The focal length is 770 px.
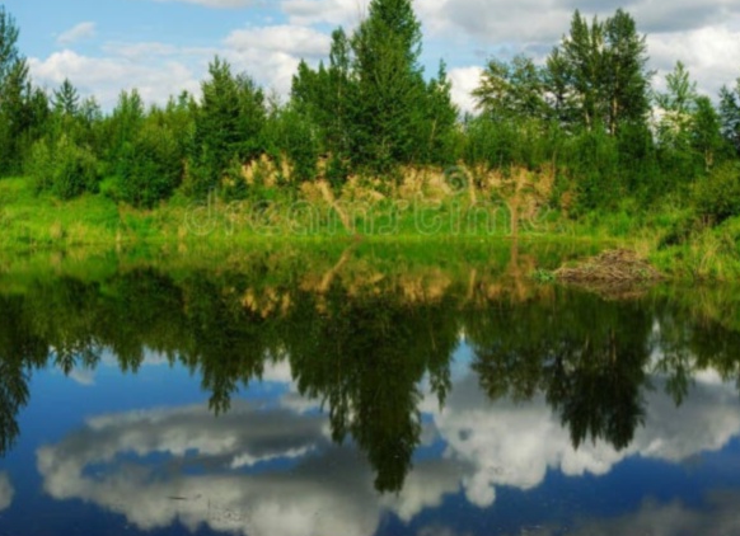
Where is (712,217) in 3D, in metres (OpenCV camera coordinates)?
(10.28, -1.51, 23.09)

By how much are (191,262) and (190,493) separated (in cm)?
1968

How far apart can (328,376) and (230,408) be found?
177cm

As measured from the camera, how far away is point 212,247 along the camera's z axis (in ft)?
107

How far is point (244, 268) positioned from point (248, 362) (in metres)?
12.2

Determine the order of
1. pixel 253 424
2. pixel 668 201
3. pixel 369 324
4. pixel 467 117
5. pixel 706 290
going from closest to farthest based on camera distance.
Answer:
pixel 253 424, pixel 369 324, pixel 706 290, pixel 668 201, pixel 467 117

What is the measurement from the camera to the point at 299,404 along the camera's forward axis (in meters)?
10.9

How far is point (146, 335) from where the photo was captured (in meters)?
15.5

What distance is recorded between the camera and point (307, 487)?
8.03m

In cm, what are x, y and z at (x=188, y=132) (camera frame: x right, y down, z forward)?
(-944, -706, 4006)

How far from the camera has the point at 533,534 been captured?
695 centimetres

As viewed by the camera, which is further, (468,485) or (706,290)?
(706,290)

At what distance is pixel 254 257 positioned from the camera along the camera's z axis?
1127 inches

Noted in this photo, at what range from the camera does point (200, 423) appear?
10297 millimetres

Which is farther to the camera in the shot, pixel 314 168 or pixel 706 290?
pixel 314 168

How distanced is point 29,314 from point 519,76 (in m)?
45.4

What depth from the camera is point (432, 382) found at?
1194cm

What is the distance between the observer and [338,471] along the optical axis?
8.43 metres

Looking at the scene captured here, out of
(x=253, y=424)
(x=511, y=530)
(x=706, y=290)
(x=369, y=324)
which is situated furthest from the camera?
(x=706, y=290)

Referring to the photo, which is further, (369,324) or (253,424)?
(369,324)

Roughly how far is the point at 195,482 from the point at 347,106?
35218 millimetres

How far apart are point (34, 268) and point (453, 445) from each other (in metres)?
19.5

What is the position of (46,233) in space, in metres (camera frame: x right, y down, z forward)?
(-13.62, -1.48, 32.68)
